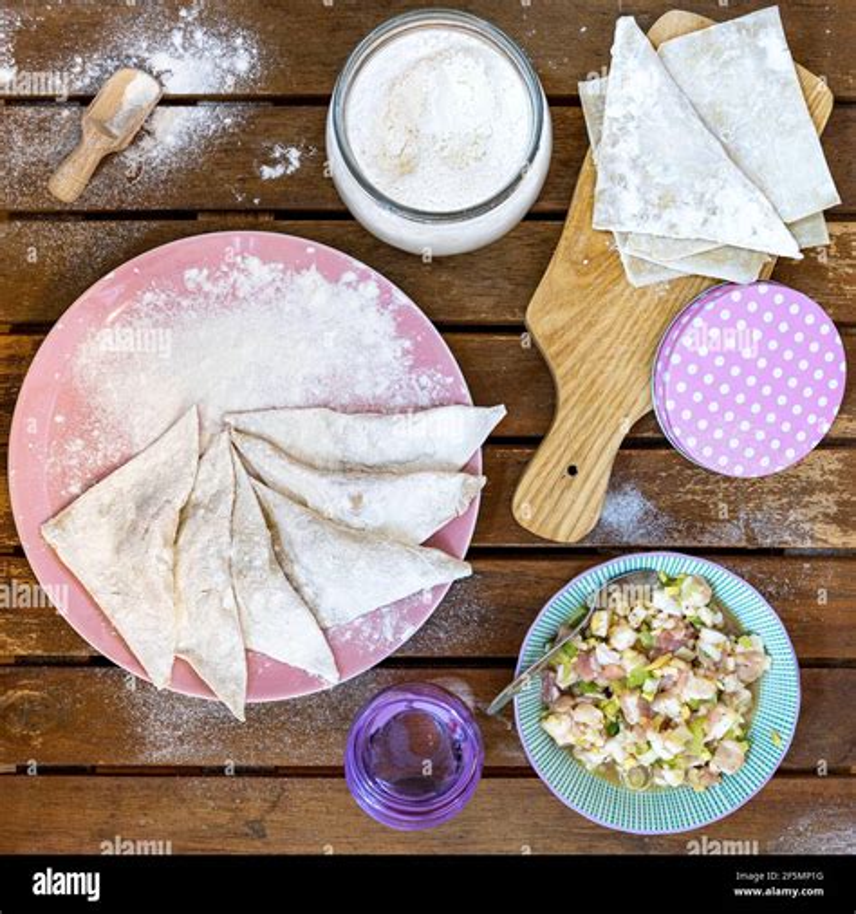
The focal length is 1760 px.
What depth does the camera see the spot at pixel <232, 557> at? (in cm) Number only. 97.6
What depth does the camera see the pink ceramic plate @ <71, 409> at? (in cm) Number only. 99.3
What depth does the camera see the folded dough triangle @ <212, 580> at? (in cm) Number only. 97.5
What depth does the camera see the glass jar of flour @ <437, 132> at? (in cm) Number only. 95.2
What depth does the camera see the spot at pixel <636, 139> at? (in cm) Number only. 99.1
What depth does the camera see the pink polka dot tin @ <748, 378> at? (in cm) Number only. 100.1
